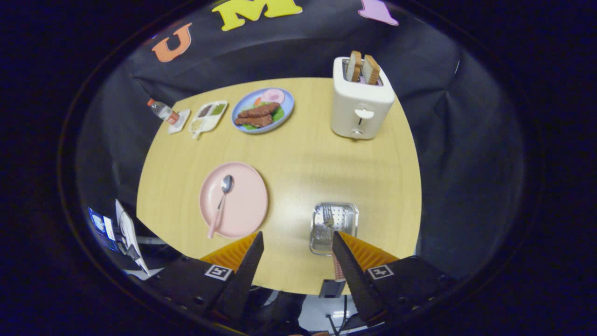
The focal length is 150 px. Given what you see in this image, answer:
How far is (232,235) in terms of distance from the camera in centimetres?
29.4

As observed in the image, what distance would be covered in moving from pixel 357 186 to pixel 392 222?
0.445 feet

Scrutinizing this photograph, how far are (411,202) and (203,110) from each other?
785 millimetres

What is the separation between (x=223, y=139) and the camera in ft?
1.36

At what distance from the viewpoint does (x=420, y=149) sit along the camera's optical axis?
643 mm

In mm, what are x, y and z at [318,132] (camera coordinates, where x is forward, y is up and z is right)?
(391, 119, 42)

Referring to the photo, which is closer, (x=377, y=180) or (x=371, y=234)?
(x=371, y=234)

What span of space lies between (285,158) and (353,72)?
293mm

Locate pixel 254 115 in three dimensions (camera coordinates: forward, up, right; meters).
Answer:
(0.385, 0.179, -0.135)

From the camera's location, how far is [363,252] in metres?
0.09

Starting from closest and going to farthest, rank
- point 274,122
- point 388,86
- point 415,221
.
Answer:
point 388,86
point 415,221
point 274,122

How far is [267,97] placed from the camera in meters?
0.43

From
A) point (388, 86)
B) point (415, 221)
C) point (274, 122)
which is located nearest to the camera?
point (388, 86)

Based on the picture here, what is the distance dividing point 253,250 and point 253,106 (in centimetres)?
46.1

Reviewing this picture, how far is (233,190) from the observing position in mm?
348

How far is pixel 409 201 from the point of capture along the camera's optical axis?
300 mm

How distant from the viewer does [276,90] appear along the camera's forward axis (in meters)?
0.43

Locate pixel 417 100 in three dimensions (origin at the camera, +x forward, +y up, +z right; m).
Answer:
(0.532, 0.430, 0.613)

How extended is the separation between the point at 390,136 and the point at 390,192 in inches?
7.44

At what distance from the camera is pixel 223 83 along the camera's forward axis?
0.56 metres

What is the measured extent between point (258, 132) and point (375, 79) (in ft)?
1.09

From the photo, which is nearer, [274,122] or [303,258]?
[303,258]
